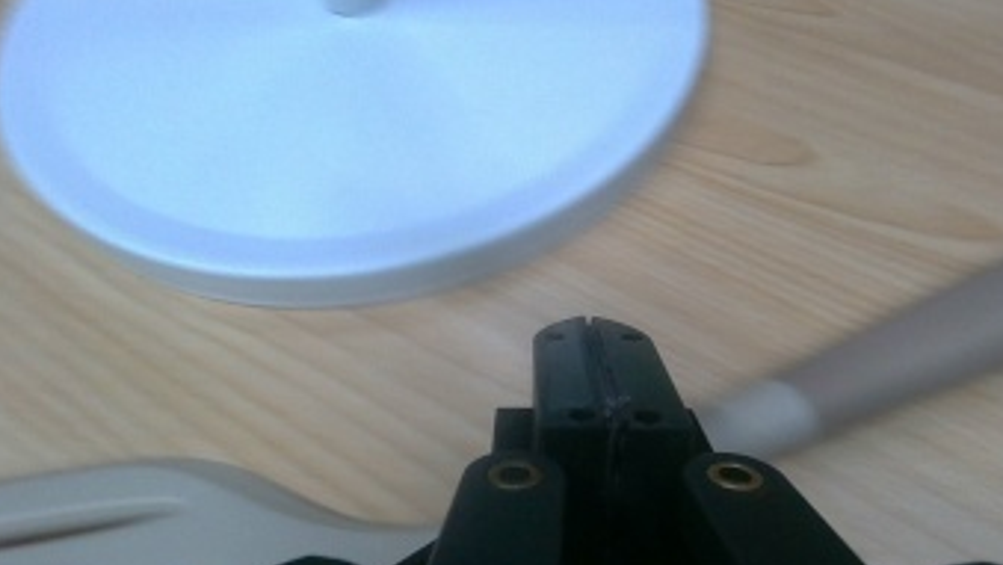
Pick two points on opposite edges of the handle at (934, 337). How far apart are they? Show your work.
Physical size ≈ 2.1 cm
Edge pixels: (920, 303), (954, 385)
Size in pixels = √((954 − 920)² + (385 − 303)²) = 89 px
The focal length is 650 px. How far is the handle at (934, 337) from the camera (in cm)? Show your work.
Depth = focal length × physical size ÷ size in pixels = 650 × 2.1 ÷ 89 = 15.3 cm
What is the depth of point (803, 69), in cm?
19.3
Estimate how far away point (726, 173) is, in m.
0.174
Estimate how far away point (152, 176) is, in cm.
16.6
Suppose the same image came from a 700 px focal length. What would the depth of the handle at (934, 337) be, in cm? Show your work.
Depth = focal length × physical size ÷ size in pixels = 700 × 2.1 ÷ 89 = 16.5 cm
